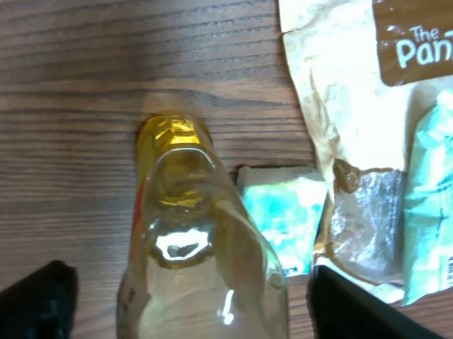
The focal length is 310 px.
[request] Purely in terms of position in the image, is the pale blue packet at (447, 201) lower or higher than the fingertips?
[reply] Higher
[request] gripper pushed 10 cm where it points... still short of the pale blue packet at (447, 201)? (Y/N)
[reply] N
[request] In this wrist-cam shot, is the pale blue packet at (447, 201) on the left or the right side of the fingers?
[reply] Right
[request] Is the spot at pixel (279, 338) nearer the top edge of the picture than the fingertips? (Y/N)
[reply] N
